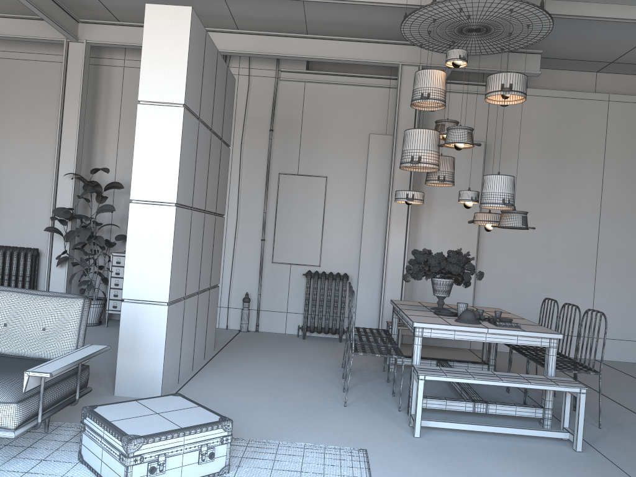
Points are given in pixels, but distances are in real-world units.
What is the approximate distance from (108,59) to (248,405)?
603 centimetres

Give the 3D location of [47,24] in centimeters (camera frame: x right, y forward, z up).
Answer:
(-373, 760, 295)

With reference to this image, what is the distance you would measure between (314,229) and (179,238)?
3.60m

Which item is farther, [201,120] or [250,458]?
[201,120]

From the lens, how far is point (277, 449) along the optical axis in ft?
12.0

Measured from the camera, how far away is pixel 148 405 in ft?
11.1

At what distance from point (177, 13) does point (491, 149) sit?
5.14m

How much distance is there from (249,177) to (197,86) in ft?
10.8

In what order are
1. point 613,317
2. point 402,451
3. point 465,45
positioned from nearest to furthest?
point 402,451 → point 465,45 → point 613,317

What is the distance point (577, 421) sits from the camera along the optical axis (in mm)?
4072

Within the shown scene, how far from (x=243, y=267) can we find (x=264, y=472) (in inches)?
198

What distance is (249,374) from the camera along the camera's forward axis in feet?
18.3

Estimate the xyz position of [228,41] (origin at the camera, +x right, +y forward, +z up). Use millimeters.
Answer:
(-1219, 7533, 2697)

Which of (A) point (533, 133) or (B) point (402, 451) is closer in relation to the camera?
(B) point (402, 451)

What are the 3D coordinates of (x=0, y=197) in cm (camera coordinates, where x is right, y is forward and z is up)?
(-475, 825, 62)

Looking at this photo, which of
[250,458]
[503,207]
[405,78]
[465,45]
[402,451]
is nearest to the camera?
[250,458]

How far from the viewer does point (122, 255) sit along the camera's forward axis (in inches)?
296

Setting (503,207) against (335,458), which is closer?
(335,458)

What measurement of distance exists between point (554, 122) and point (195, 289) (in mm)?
5768

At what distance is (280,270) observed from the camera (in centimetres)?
813

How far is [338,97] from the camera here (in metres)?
8.12

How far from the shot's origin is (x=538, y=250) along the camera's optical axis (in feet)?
26.4

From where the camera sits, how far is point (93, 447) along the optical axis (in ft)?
10.2
